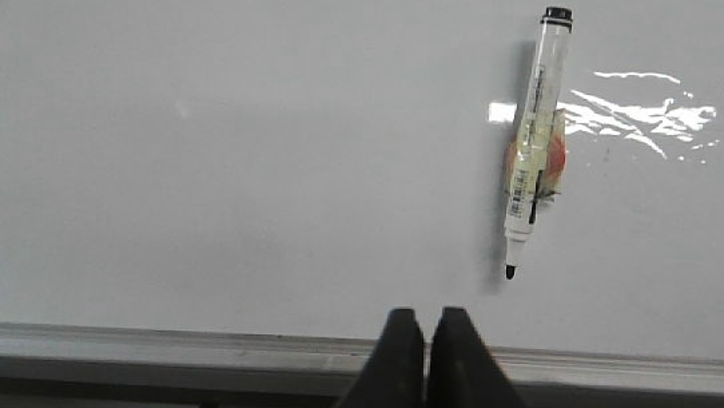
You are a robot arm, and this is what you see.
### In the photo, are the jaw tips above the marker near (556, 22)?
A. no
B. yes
A.

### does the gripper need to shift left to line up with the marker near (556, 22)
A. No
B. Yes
A.

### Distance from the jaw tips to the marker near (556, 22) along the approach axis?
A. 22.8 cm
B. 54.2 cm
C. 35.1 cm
A.

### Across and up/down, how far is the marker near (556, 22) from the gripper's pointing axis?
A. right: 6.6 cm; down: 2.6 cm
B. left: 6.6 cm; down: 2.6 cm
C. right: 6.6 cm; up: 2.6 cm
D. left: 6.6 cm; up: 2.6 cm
C.

